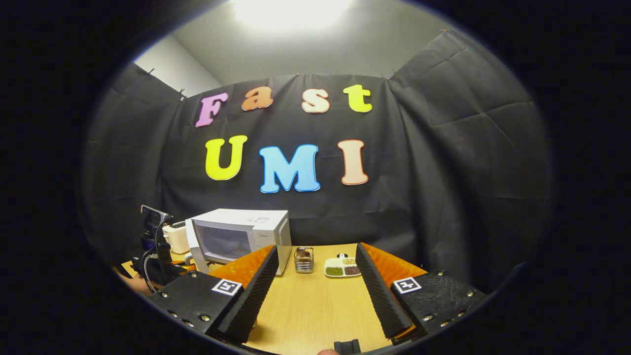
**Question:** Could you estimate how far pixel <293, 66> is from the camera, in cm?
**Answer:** The camera is 180.3 cm from pixel <293, 66>.

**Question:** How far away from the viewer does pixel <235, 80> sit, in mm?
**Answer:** It's roughly 1886 mm from the lens.

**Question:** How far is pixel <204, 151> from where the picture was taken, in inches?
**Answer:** Roughly 34.0 in from the viewpoint.

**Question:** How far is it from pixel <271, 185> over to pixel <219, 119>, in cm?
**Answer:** My estimate is 68.8 cm.

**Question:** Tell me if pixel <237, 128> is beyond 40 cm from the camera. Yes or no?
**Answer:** Yes

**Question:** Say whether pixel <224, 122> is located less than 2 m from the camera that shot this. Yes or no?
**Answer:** Yes

